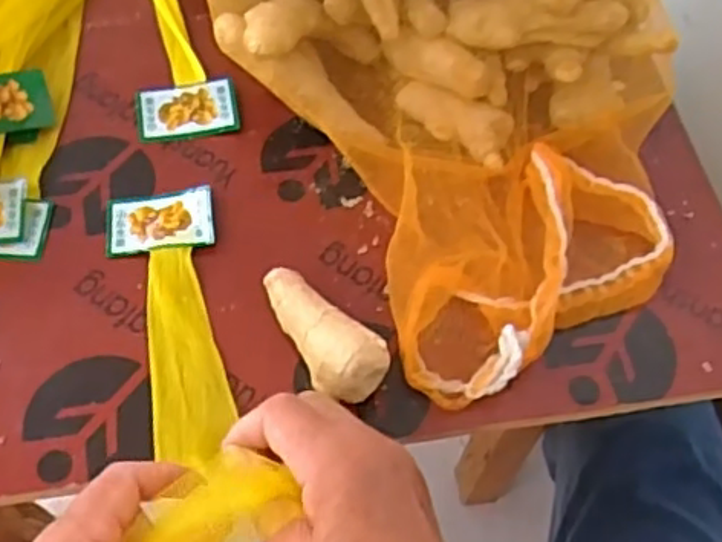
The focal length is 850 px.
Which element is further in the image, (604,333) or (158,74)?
(158,74)

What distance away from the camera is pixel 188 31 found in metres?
0.558

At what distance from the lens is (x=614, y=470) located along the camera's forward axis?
0.559 meters

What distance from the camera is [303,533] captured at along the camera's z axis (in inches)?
13.58

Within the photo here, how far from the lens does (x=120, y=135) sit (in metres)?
0.518

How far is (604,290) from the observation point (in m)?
0.472

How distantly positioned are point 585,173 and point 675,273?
0.250 feet

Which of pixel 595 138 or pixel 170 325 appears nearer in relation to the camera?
pixel 170 325

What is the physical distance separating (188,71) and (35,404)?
0.233 m

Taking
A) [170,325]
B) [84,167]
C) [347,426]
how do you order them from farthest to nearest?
[84,167], [170,325], [347,426]

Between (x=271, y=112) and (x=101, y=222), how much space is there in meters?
0.125

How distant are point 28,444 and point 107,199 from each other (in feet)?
0.487

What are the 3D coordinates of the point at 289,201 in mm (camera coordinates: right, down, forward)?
(-42, -41, 499)

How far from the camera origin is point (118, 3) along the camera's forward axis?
0.575 meters

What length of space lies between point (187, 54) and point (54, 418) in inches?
9.90

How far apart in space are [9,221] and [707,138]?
0.619 m

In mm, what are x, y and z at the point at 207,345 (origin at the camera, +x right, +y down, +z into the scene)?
(-81, 39, 447)

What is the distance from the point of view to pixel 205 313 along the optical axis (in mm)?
456

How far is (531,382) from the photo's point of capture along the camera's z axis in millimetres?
451

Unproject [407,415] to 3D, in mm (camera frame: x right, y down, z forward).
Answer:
(24, 74, 437)

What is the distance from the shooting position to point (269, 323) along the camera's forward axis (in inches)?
17.95

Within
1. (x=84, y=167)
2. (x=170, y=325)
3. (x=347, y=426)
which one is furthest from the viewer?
(x=84, y=167)

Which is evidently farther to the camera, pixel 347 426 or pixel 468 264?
pixel 468 264
